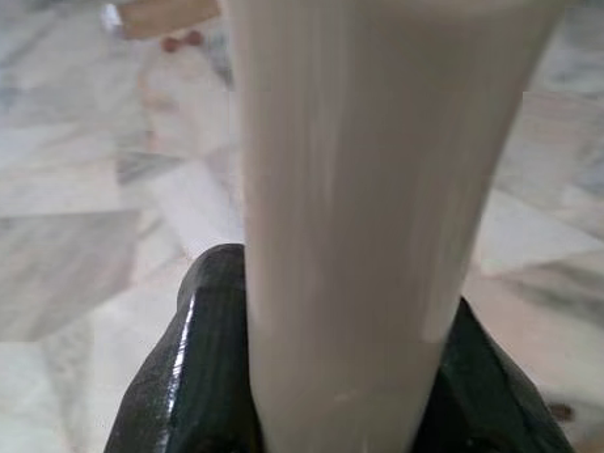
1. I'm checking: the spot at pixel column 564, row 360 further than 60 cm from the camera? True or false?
true
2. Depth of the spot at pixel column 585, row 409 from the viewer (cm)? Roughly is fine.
79 cm
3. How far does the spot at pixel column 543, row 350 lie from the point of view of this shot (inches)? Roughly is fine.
33 in
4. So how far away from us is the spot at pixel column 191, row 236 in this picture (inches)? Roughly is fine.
40 in
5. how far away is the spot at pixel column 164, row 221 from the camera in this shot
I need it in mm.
1054 mm
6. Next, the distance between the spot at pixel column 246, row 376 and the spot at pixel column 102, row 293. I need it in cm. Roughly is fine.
98 cm
